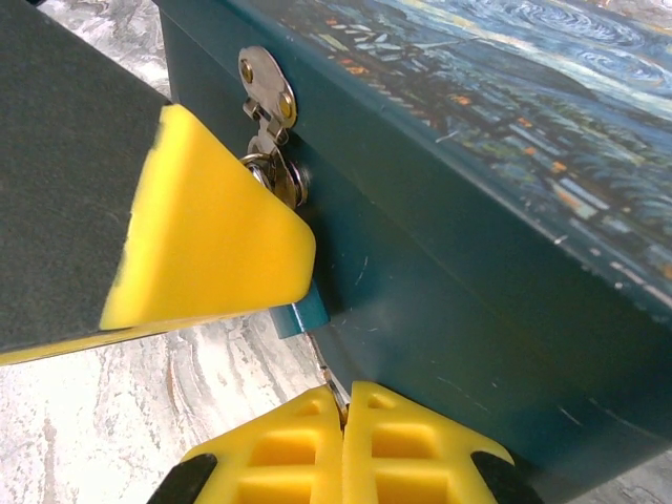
Depth to the padlock at (299, 315), please. Measure in centimeters. Tell me briefly. -> The depth is 9.4 centimeters.
Distance of pixel (295, 365) from the lens, in centimeters? Tell me briefly. -> Somewhere near 16.8 centimeters.
How far away does pixel (458, 67) sit from the point where this was shot, in centimeters? Tell me briefly. -> 7.3 centimeters or so.
Please tell me the depth of pixel (490, 383) as seen from the camera. Measure in centimeters. Tell me briefly. -> Its depth is about 6.4 centimeters.
How far from the camera would you say pixel (297, 114) is, in centimeters? Tell me briefly. -> 7.5 centimeters, roughly.
Let me know the depth of pixel (288, 259). Measure in centimeters. Tell me briefly. -> The depth is 7.9 centimeters.
depth from camera for pixel (256, 222)
Measure in centimeters. Tell me briefly. -> The depth is 7.1 centimeters.
